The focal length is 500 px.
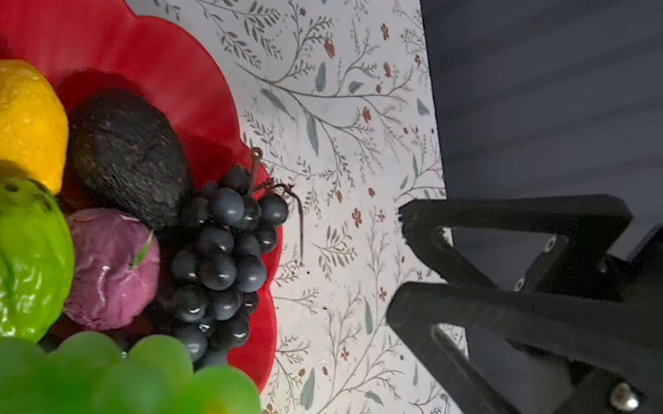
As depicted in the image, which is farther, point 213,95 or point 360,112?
point 360,112

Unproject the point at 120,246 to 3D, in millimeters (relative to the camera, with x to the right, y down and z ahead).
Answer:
(-101, 17, 227)

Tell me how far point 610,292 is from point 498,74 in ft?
1.766

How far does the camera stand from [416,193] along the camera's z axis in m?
0.612

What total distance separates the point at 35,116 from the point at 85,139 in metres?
0.033

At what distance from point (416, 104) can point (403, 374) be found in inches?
11.63

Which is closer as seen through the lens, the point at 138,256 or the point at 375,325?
the point at 138,256

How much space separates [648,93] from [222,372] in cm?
63.5

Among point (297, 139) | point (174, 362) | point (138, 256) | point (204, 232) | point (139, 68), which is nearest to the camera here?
point (174, 362)

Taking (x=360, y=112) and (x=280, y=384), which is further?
(x=360, y=112)

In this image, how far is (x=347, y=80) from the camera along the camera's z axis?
1.730 feet

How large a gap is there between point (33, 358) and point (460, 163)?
0.673m

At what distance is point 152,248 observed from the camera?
246mm

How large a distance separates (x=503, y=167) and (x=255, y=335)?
0.489m

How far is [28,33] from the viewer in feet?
0.779

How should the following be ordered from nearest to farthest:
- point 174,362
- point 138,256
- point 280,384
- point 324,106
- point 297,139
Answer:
1. point 174,362
2. point 138,256
3. point 280,384
4. point 297,139
5. point 324,106

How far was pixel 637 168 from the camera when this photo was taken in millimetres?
628

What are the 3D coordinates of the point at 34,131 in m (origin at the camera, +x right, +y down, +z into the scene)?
(-0.128, -0.031, 0.206)

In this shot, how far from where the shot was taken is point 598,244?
0.212 metres

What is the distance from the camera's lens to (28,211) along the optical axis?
0.181 m

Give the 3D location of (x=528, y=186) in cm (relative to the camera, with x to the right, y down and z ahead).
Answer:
(23.4, -1.6, 68.9)

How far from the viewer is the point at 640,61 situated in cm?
63.0

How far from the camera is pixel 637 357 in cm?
13.6
